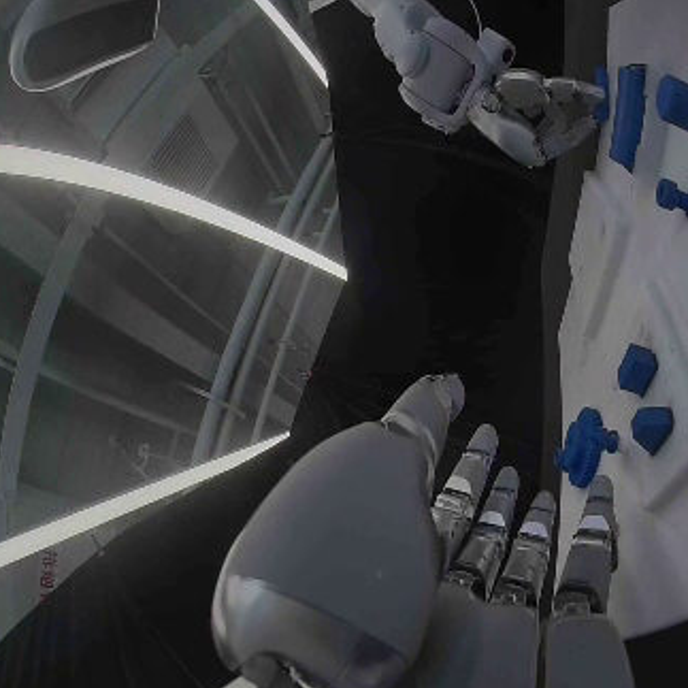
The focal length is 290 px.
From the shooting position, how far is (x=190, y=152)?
7.688 feet

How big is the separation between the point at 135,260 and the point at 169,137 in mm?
1017

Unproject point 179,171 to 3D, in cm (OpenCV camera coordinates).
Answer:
(-149.0, -128.0, 230.9)

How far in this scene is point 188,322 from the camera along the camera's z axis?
7.292 ft

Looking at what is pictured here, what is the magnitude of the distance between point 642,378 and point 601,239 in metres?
0.125

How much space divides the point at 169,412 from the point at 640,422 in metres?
2.594

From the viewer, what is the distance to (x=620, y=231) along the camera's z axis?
0.138 metres

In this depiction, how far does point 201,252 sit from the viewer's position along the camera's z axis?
225.8cm

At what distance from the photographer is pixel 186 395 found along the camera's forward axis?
2215 mm

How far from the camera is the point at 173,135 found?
220.1cm

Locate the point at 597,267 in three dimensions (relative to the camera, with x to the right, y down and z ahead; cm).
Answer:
(19.5, -5.8, 17.1)

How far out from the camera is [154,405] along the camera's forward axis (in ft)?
6.668

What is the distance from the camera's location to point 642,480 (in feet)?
0.265

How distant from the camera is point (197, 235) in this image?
2218mm

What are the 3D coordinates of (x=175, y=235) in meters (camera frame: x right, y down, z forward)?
(-1.328, -0.717, 2.085)
